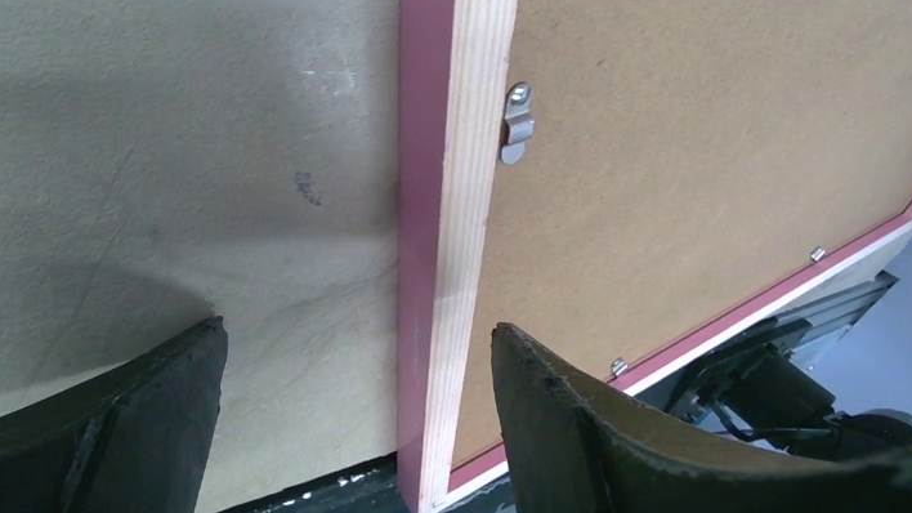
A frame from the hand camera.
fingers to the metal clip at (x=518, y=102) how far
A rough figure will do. 3 inches
